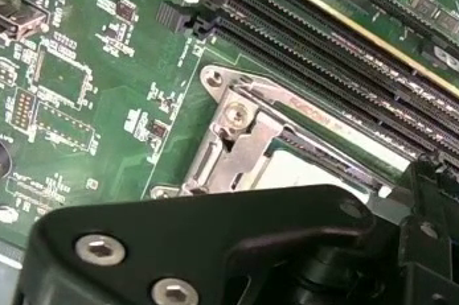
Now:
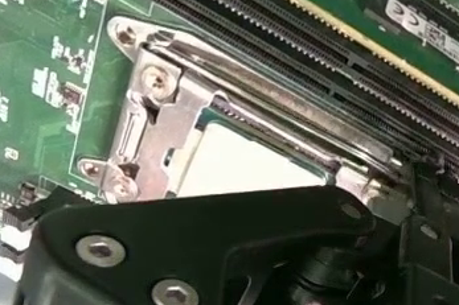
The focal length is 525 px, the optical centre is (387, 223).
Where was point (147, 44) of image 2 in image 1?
[232, 86]
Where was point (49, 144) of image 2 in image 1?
[128, 174]
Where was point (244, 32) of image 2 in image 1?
[313, 74]
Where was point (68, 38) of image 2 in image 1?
[163, 84]
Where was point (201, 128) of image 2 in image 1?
[269, 155]
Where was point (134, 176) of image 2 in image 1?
hidden
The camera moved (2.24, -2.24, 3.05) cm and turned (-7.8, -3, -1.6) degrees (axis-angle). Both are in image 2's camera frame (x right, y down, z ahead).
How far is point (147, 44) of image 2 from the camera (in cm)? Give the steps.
In image 1: (232, 86)
Lens distortion: small
Corrected for the turn = (232, 86) rotated by (7.8, 3, 1.6) degrees = (260, 5)
Shift in x = 260 - 147 = 113 px
Pixels from centre = 260 - 387 = -127 px
Depth = (focal length * move right - pixels from centre * move ahead) / shift = (525 * 2.24 - (-127) * 3.05) / 113 = (1176 - (-387.35)) / 113 = 1563.35 / 113 = 13.8 cm
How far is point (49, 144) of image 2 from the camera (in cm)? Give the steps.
In image 1: (128, 174)
Lens distortion: small
Corrected for the turn = (128, 174) rotated by (7.8, 3, 1.6) degrees = (158, 96)
Shift in x = 158 - 49 = 109 px
Pixels from centre = 158 - 387 = -229 px
Depth = (focal length * move right - pixels from centre * move ahead) / shift = (525 * 2.24 - (-229) * 3.05) / 109 = (1176 - (-698.45)) / 109 = 1874.45 / 109 = 17.2 cm
